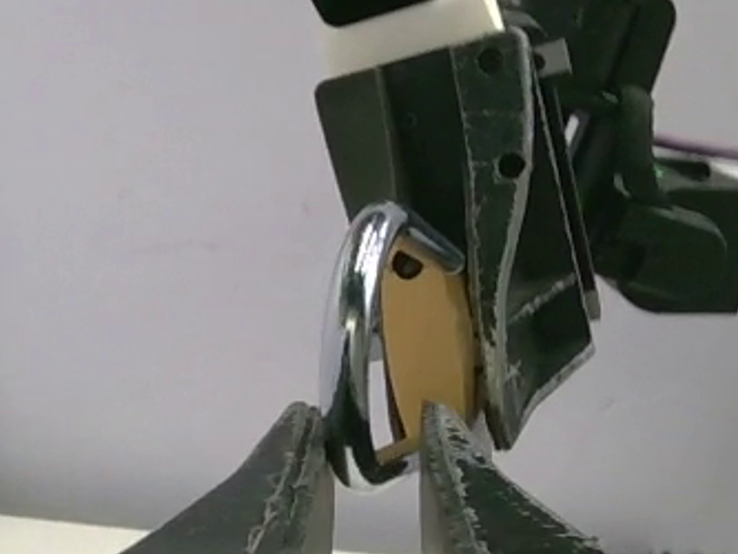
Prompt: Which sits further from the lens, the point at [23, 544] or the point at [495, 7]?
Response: the point at [23, 544]

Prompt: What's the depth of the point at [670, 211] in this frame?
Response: 34.3 cm

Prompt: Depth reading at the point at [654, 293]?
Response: 35.3 cm

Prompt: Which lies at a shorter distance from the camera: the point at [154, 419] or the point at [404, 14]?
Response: the point at [404, 14]

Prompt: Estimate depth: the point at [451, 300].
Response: 21.2 cm

